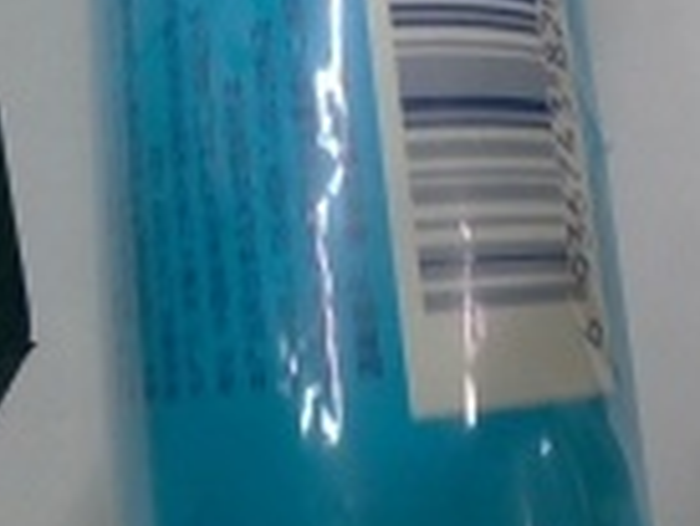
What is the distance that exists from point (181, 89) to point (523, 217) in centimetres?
3.7

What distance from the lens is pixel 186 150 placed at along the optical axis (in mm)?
111

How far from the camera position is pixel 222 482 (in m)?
0.11

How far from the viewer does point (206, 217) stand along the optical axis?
0.11 meters

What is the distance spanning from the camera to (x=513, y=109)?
0.362 feet

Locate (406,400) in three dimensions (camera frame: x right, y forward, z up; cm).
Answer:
(0.5, 10.4, -1.3)

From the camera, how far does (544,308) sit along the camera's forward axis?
0.358 ft

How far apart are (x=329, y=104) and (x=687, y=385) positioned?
3.18 inches

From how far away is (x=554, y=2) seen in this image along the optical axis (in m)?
0.12

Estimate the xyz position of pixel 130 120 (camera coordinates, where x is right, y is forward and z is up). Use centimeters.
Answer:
(-2.3, 11.6, 1.5)

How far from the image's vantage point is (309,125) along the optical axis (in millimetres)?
107

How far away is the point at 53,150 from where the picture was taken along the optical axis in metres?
0.16

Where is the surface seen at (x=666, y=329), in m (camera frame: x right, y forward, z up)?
(0.046, 0.161, -0.010)

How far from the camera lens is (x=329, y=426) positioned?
0.10 m

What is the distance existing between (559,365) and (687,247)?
0.06m

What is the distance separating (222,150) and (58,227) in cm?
6.1
